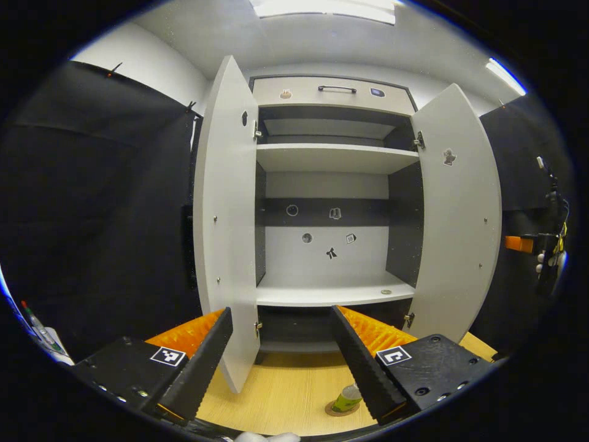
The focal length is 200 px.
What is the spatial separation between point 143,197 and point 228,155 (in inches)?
27.59

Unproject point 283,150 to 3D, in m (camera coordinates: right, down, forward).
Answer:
(-0.027, -0.200, 0.470)

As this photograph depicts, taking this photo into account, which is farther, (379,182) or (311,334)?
(379,182)

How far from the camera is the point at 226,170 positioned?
0.916ft

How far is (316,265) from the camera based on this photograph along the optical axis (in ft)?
2.360

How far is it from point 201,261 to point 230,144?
21.1 cm

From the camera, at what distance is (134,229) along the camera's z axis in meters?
0.649

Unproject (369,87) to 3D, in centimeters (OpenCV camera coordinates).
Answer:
(22.8, -45.4, 43.0)

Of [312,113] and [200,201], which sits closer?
[200,201]

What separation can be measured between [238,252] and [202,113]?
1217 mm

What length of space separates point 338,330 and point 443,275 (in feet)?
1.302

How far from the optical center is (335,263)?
720mm

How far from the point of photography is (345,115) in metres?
0.500

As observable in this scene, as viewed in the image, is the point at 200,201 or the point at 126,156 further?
the point at 126,156

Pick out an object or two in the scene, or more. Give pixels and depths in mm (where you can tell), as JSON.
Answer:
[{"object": "white two-door cabinet", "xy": [334, 184], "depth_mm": 706}, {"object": "round brown coaster", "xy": [330, 411]}, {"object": "pale wooden worktop", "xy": [283, 392]}]

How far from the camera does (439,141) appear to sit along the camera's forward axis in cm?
34.5

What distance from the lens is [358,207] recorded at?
0.710 metres

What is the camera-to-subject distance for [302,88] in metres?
0.439
